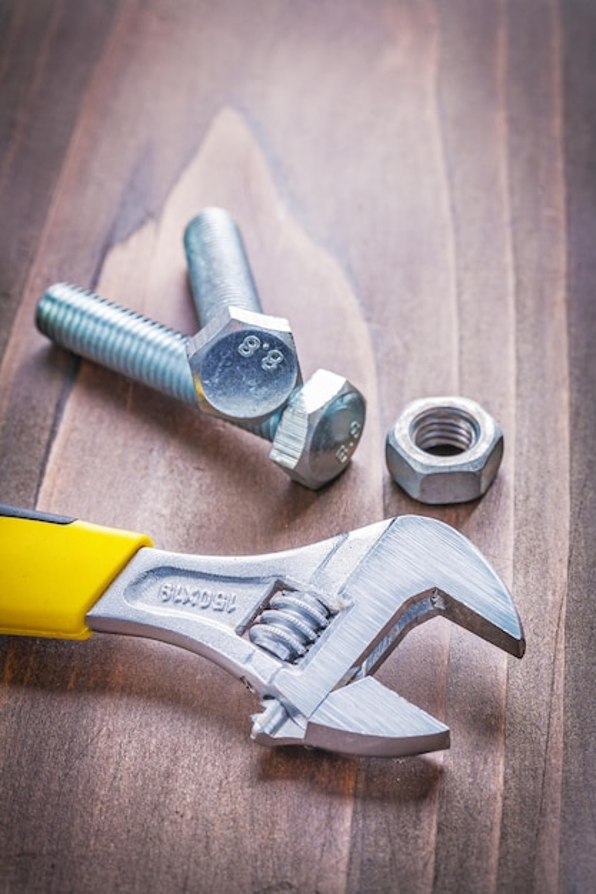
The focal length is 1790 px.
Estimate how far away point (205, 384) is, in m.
0.303
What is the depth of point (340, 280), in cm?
35.2
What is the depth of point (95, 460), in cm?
32.4
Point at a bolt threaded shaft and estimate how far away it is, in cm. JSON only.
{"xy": [125, 343], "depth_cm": 32.9}
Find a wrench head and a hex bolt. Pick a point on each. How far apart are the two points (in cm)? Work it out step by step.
Wrench head: pixel (373, 633), depth ≈ 27.6 cm
Hex bolt: pixel (167, 372), depth ≈ 32.3 cm
Offset across the image ≈ 5.5 cm
Depth offset = 32.3 − 27.6 = 4.7 cm
Distance = √(offset across the image² + depth offset²) = √(5.5² + 4.7²) = 7.2 cm
